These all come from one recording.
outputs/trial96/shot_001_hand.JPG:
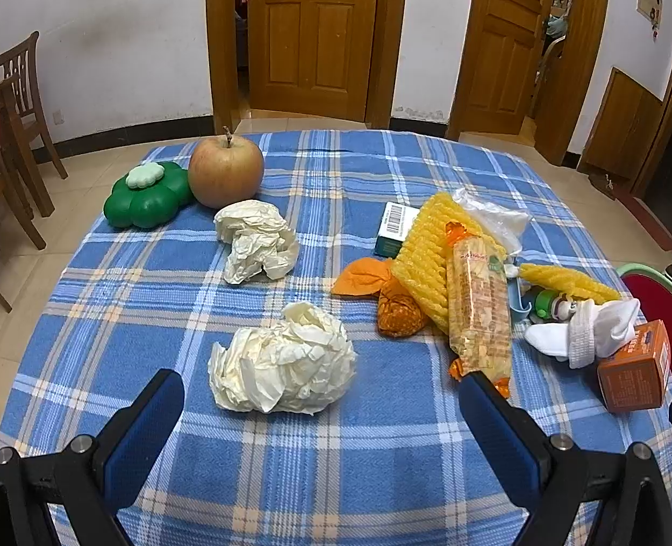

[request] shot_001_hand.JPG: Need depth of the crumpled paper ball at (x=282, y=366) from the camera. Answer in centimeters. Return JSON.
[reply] {"estimate_cm": 13.1}
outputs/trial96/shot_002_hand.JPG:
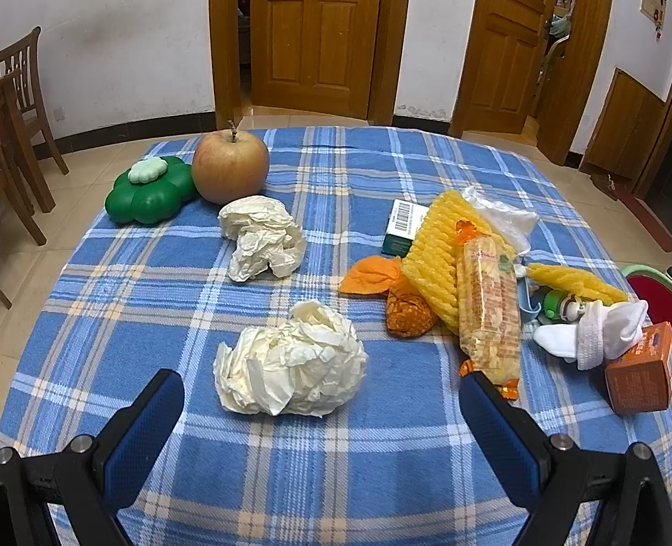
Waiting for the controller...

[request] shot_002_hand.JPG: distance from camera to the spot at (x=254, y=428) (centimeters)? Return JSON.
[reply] {"estimate_cm": 15.0}
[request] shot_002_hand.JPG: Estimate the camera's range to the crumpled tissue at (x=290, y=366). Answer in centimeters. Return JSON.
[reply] {"estimate_cm": 12.6}
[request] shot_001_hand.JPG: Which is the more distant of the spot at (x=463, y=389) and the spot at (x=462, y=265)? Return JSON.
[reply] {"estimate": "spot at (x=462, y=265)"}
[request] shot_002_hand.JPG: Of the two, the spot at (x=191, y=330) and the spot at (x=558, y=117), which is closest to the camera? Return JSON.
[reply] {"estimate": "spot at (x=191, y=330)"}
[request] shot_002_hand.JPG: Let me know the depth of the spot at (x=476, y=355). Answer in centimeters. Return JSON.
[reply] {"estimate_cm": 16.1}
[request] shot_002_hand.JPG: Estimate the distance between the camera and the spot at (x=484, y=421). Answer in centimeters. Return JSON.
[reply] {"estimate_cm": 8.7}
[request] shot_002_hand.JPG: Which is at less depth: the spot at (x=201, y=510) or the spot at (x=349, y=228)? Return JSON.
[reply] {"estimate": "spot at (x=201, y=510)"}
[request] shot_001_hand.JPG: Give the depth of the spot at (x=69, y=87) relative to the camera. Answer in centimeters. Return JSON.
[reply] {"estimate_cm": 126.5}
